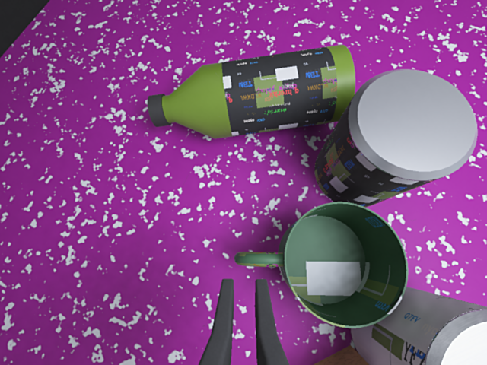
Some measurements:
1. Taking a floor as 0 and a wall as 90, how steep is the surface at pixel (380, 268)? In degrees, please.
Approx. 90 degrees
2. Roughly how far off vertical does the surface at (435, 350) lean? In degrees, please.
Approx. 45 degrees
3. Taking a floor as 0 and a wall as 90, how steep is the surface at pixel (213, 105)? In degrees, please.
Approx. 36 degrees
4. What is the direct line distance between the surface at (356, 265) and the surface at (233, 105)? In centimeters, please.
Approx. 18 cm
